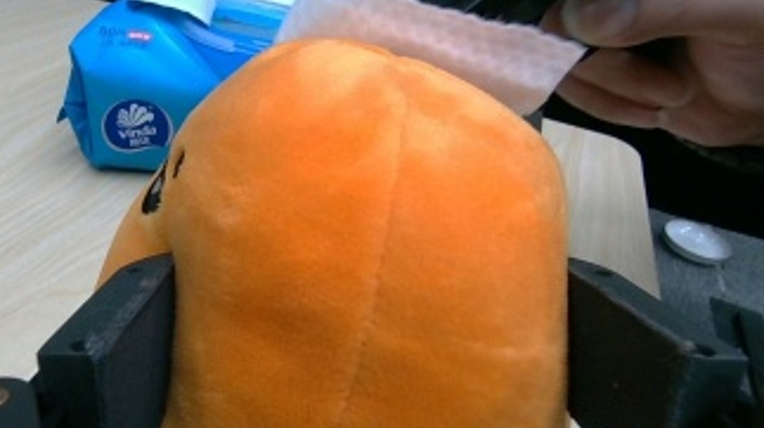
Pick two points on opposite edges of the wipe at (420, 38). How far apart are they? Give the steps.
Physical size ≈ 5.6 cm
Edges: (297, 1), (560, 80)
Apparent size = sqrt((560 - 297)^2 + (80 - 1)^2) = 275 px
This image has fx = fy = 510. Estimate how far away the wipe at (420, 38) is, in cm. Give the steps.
Distance from the camera = focal length * physical size / apparent size = 510 * 5.6 / 275 = 10.4 cm
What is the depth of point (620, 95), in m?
0.184
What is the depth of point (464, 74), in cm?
10.3
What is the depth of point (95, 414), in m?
0.062
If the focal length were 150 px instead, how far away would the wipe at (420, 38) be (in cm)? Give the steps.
Distance from the camera = focal length * physical size / apparent size = 150 * 5.6 / 275 = 3.1 cm
